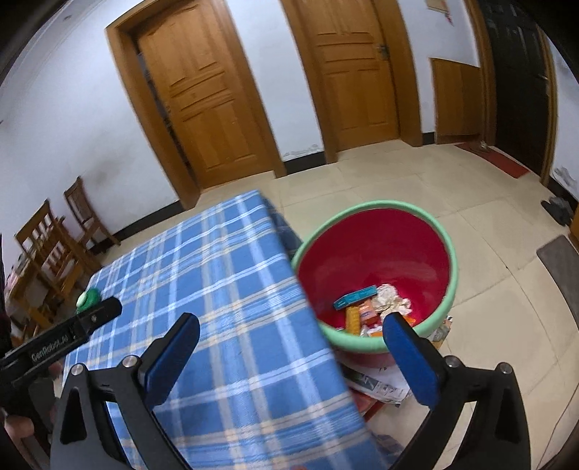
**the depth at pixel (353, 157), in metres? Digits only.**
1.808

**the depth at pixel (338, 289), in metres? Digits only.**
0.458

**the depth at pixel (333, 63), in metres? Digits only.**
1.457

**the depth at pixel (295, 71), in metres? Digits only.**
1.318

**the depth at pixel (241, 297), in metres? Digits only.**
0.268

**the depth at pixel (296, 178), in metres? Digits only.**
1.764

